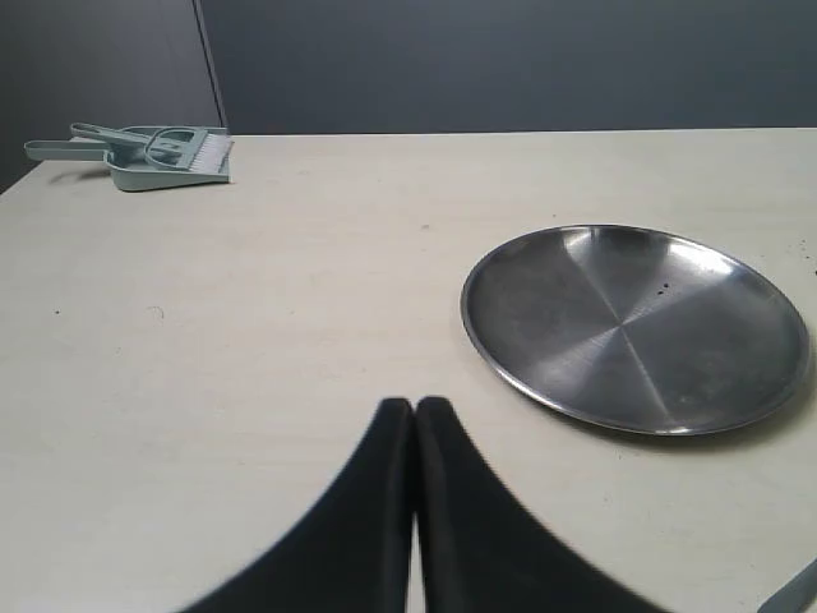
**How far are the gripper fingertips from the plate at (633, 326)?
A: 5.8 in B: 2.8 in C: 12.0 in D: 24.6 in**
C

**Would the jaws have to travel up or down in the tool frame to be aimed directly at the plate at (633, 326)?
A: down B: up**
A

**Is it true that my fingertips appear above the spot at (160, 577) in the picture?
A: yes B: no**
A

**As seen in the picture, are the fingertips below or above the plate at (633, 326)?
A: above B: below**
B

